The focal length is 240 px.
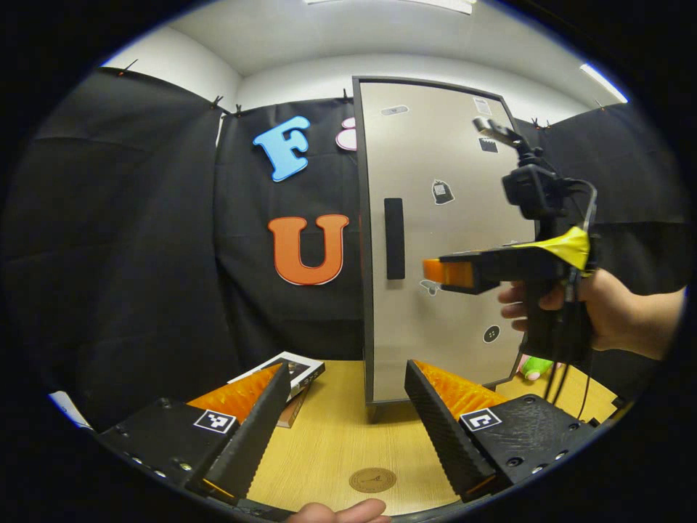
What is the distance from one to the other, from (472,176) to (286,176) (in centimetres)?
73.7

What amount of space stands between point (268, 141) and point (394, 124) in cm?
74.5

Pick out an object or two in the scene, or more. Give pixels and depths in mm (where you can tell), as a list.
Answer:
- booklet (293, 371)
- tall beige cabinet (448, 240): 384 mm
- round brown coaster (372, 480)
- dark vertical handle (394, 238): 383 mm
- green toy (531, 367): 489 mm
- table (333, 428): 455 mm

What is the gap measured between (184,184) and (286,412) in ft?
3.069

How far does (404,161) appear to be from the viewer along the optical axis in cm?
37.3

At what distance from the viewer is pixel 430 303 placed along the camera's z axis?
1.302 ft

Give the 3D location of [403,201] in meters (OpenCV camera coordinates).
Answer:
(0.094, -0.117, 0.380)

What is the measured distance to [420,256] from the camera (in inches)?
15.31

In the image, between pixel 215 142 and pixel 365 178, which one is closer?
pixel 365 178

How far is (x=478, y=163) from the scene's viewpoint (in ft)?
1.207

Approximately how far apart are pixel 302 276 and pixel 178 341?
569 millimetres

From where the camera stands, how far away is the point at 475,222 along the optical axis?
1.246ft

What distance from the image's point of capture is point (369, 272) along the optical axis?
1.299ft

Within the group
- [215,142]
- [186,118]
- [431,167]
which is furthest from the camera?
[215,142]

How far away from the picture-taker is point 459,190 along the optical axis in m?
0.375

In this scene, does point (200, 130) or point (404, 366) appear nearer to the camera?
point (404, 366)

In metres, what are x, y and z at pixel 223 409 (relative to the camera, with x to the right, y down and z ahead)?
(-0.060, 0.079, 0.076)

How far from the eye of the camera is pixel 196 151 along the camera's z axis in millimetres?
698
